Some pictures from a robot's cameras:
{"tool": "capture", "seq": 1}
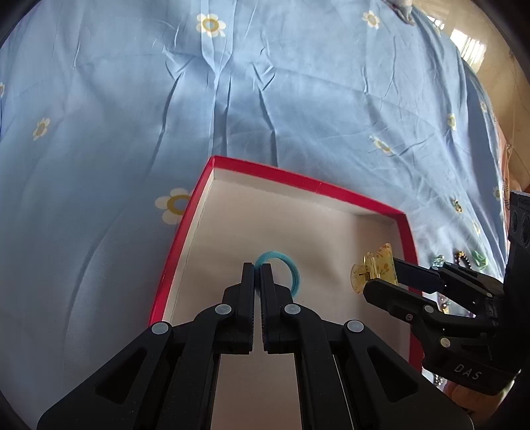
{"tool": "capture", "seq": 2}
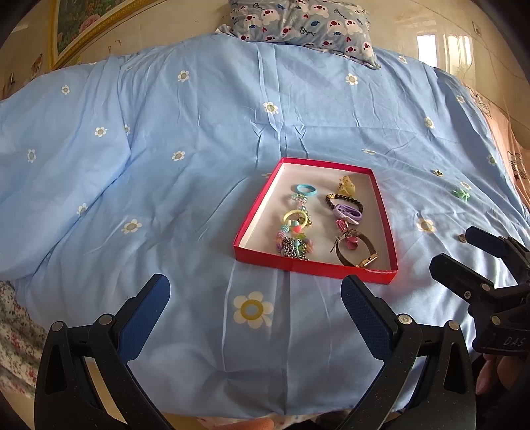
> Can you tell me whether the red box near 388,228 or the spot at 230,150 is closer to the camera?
the red box near 388,228
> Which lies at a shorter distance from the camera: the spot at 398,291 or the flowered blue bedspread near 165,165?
the spot at 398,291
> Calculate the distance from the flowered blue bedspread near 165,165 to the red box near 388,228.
about 601 millimetres
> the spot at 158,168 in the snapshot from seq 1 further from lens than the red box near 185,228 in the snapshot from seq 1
yes
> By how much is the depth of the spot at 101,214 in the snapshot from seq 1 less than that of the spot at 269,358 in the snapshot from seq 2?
23 millimetres
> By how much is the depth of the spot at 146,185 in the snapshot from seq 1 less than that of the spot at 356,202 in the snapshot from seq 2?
166 millimetres
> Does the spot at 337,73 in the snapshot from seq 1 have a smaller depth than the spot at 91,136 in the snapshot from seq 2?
yes
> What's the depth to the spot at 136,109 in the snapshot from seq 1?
about 218 millimetres
